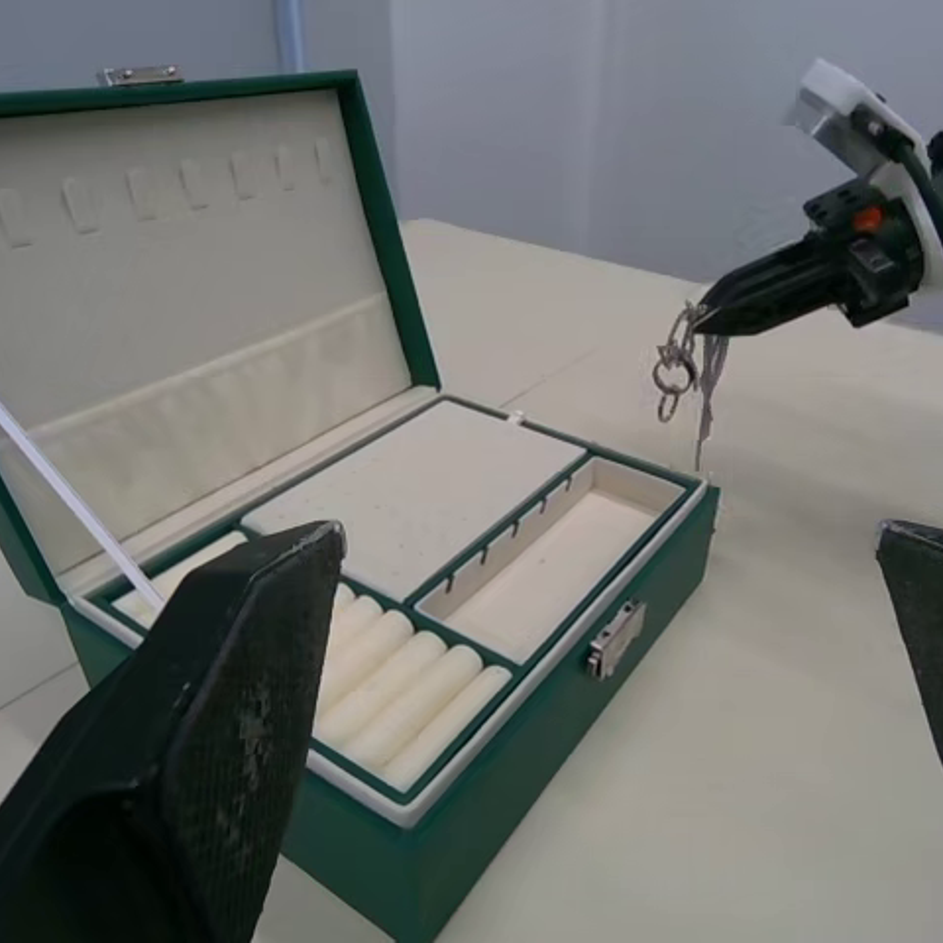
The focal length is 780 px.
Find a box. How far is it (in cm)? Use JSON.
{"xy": [166, 266], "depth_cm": 31.3}
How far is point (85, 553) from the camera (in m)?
0.30
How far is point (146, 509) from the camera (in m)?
0.32
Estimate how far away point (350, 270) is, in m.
0.39
